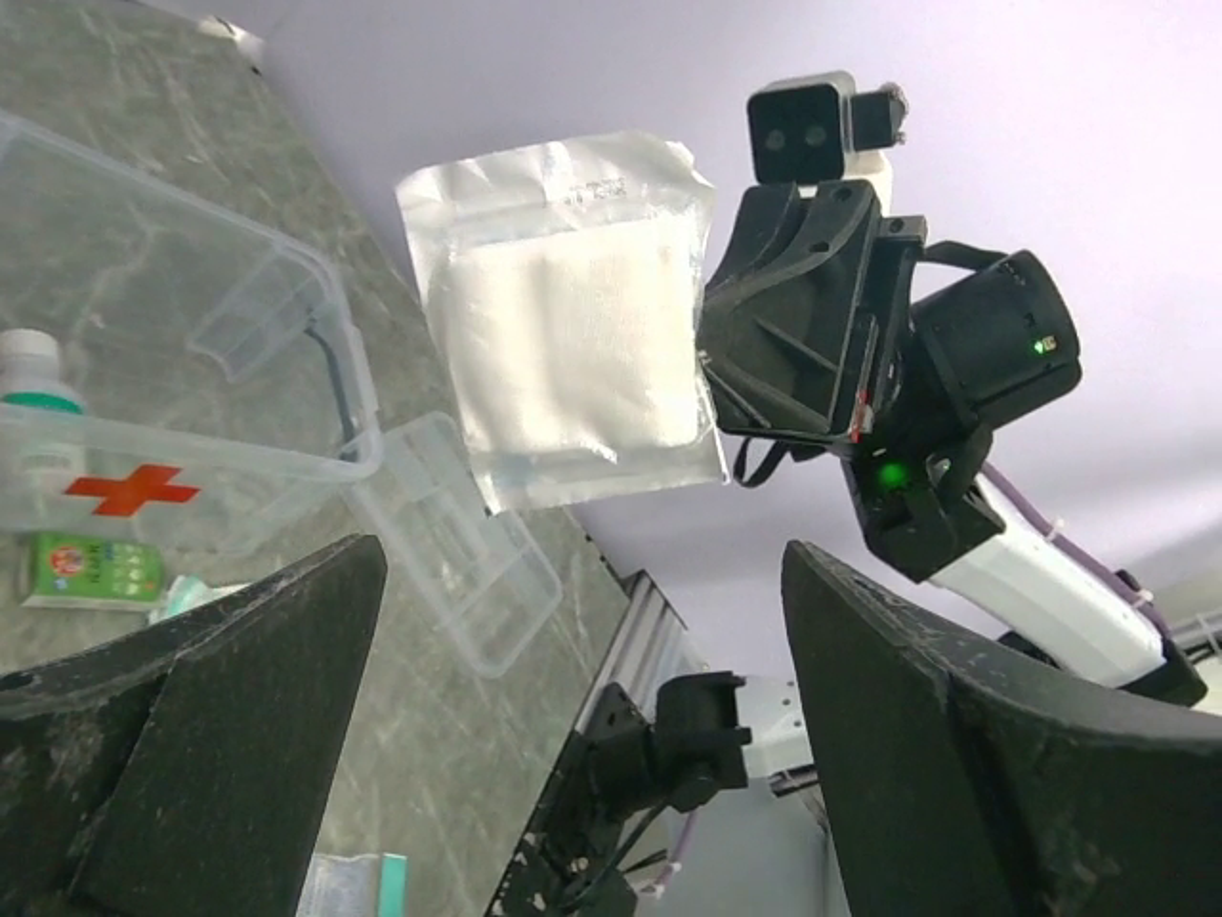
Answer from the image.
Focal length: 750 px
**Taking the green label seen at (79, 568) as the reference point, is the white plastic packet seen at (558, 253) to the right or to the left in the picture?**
Right.

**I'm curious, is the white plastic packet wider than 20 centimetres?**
No.

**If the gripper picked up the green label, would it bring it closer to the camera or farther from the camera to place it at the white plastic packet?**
Closer.

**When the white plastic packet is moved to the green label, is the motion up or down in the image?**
Down.

